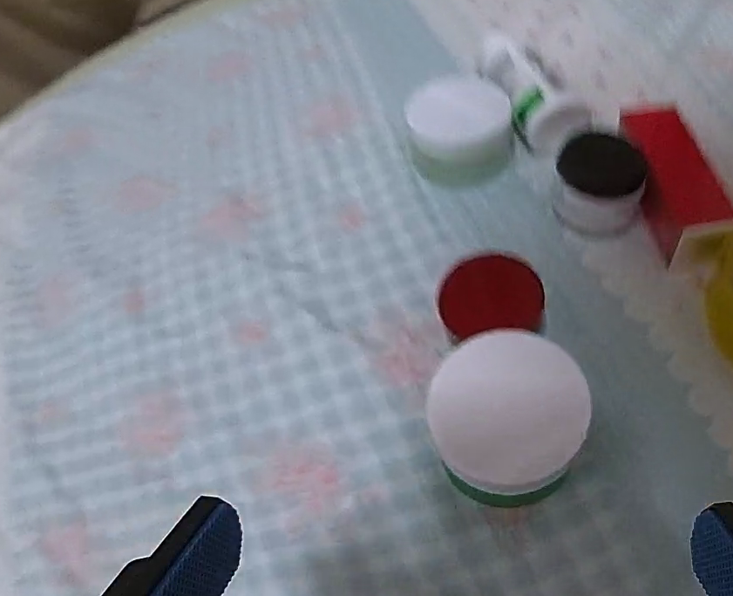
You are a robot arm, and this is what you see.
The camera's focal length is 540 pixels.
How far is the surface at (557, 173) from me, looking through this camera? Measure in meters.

0.292m

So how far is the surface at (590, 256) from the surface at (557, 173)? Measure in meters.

0.053m

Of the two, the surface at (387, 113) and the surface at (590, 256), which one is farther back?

the surface at (387, 113)

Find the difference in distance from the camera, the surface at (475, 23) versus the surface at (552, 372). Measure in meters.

0.232m

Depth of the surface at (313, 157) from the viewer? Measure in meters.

0.385m

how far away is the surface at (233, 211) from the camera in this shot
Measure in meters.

0.374m

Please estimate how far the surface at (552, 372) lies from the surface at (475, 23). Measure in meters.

0.368m

